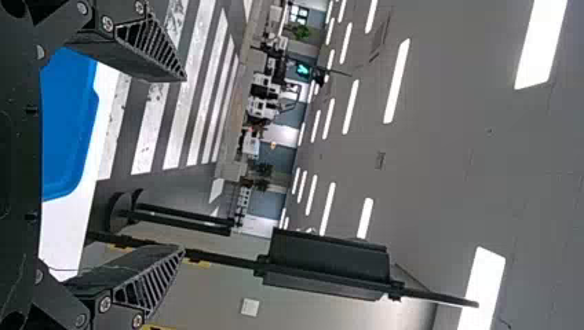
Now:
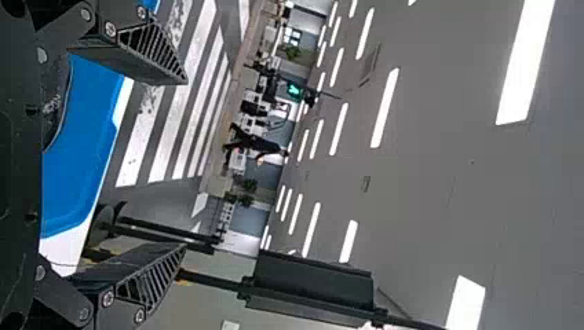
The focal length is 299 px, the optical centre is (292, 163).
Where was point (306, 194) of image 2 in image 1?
[320, 175]
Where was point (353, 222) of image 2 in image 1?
[368, 199]
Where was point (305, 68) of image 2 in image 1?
[313, 47]
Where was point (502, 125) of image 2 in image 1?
[521, 89]
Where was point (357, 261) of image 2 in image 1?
[374, 238]
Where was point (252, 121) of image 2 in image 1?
[263, 104]
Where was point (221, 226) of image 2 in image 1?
[239, 210]
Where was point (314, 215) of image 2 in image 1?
[330, 195]
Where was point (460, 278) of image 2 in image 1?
[479, 249]
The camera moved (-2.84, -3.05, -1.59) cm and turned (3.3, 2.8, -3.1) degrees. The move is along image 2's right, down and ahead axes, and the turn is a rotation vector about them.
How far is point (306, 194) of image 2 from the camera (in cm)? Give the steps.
Same point in image 1: (320, 175)
Lens distortion: small
Corrected for the turn = (320, 175) rotated by (-3.3, -2.8, 3.1) degrees = (304, 193)
Shift in x = 304 - 306 = -2 px, too small to triangulate
Depth by eye ~ 781.2 cm
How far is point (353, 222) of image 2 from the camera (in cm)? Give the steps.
Same point in image 1: (368, 199)
Lens distortion: small
Corrected for the turn = (368, 199) rotated by (-3.3, -2.8, 3.1) degrees = (351, 220)
Shift in x = 351 - 353 = -2 px, too small to triangulate
Depth by eye ~ 445.4 cm
